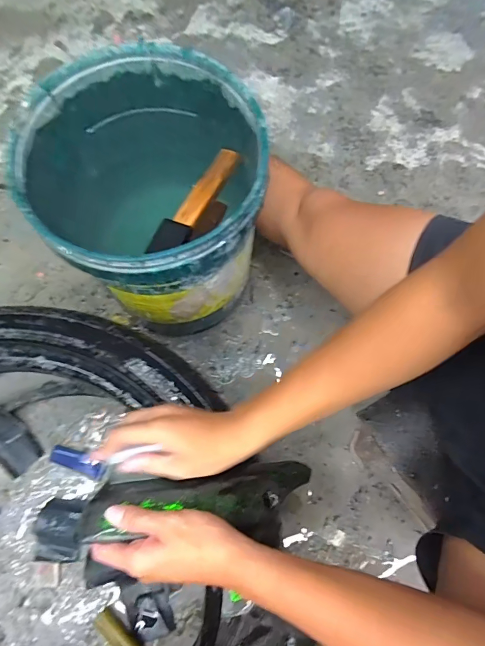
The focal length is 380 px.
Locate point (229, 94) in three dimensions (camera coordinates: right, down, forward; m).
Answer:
(-0.017, -0.286, 0.529)

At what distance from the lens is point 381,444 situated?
18.23 inches

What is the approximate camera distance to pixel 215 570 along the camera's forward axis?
0.932ft

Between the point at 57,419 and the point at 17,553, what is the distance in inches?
9.13

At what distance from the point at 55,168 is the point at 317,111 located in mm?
596

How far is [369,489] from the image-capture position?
62.4 centimetres

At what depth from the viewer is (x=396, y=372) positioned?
1.037 ft

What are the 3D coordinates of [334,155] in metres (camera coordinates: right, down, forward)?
(0.200, -0.353, 0.882)

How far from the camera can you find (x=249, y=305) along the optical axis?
76.4 cm

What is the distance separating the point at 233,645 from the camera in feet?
0.973

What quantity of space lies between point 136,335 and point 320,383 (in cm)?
26.2

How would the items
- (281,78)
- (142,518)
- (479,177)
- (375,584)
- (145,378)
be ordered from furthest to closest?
1. (281,78)
2. (479,177)
3. (145,378)
4. (142,518)
5. (375,584)

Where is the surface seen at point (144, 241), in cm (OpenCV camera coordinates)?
(-18.0, -14.2, 72.6)

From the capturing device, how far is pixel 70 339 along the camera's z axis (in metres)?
0.474

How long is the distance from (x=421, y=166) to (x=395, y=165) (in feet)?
0.178

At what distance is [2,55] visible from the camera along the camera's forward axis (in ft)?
3.278

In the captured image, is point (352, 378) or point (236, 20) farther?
point (236, 20)

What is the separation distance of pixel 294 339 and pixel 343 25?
0.793m

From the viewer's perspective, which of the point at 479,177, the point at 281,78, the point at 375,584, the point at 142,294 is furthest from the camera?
the point at 281,78

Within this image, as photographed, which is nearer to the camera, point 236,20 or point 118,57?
point 118,57

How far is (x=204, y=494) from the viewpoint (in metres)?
0.347

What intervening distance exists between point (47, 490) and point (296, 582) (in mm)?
538

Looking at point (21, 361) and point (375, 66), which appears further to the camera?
point (375, 66)
